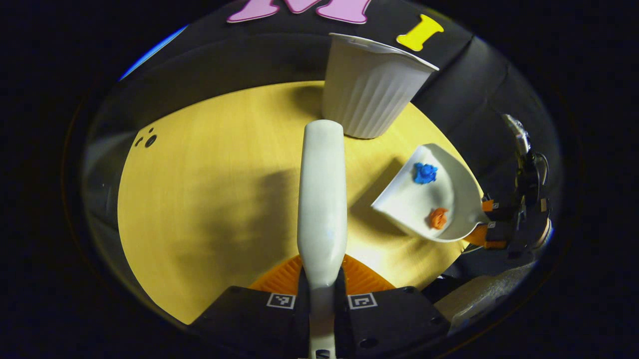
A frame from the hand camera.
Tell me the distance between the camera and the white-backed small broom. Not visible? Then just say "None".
about 10.1 cm
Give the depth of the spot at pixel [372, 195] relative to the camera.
about 24.2 cm
